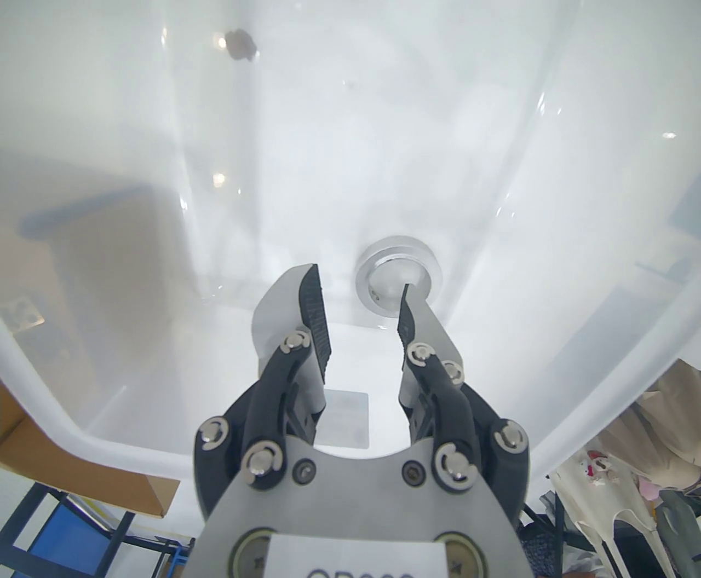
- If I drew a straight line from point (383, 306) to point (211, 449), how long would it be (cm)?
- 11.8cm
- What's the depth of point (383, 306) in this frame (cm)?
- 16.4cm
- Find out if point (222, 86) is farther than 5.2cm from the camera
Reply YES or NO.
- YES
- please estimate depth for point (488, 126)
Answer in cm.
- 11.8cm
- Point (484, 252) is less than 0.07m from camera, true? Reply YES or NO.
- NO
